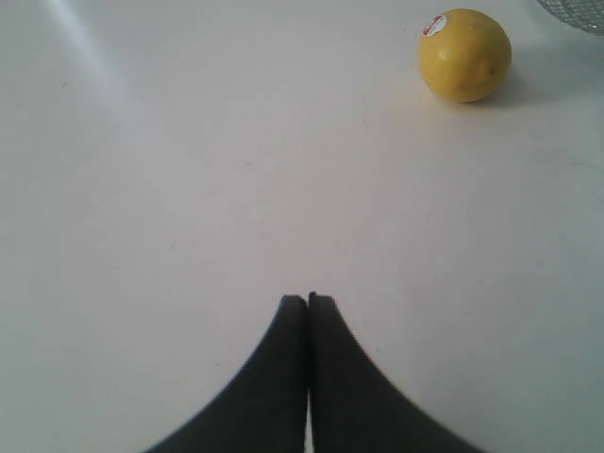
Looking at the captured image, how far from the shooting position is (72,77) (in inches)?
17.75

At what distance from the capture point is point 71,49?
19.26 inches

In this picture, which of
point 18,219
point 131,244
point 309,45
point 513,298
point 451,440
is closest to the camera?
point 451,440

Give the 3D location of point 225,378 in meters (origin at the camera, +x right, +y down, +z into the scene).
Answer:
(-0.037, 0.084, 0.227)

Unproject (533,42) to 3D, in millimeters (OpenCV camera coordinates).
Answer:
(176, -123, 355)

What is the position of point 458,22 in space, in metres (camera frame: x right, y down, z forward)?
(0.099, -0.115, 0.295)

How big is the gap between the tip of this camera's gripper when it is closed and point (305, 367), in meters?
0.032

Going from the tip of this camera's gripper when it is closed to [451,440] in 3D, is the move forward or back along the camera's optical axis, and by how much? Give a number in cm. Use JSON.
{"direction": "back", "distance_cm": 5.8}

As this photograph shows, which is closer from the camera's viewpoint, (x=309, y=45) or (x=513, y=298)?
(x=513, y=298)

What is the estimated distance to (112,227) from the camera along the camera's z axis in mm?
309

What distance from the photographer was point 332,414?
6.8 cm

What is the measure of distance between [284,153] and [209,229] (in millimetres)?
77

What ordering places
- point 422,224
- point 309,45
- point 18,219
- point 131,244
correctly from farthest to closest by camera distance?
point 309,45 → point 18,219 → point 131,244 → point 422,224

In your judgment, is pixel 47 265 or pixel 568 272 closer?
pixel 568 272

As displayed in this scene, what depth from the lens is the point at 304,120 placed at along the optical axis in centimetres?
34.6

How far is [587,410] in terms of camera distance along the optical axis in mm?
190

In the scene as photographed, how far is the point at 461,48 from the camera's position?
0.945 ft

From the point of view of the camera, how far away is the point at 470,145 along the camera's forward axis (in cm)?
29.8

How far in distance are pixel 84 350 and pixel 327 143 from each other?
7.66 inches

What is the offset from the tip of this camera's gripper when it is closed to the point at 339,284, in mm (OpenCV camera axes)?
(19, 11, 129)

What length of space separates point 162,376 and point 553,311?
19.1cm

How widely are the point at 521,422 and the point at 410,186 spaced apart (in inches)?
5.46

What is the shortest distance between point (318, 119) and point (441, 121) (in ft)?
0.284

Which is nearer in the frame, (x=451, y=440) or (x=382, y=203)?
(x=451, y=440)

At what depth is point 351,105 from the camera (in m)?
0.347

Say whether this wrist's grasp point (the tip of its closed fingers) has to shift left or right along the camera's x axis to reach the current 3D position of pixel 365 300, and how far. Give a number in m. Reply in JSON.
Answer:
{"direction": "right", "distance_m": 0.032}

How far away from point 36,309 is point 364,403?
26.5 cm
